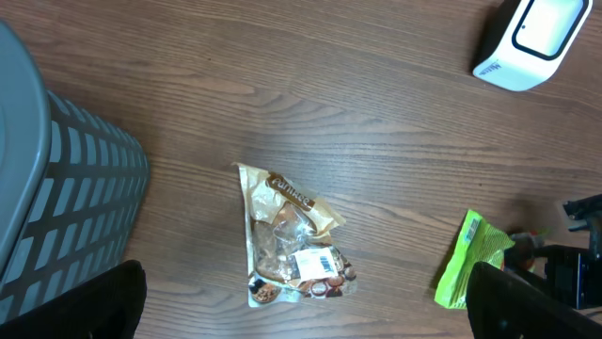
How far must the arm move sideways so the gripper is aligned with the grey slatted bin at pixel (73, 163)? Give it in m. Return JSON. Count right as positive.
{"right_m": -0.16}
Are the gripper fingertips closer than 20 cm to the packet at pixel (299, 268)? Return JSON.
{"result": false}
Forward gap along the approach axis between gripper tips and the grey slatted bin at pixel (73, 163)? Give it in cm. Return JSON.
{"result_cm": 12}
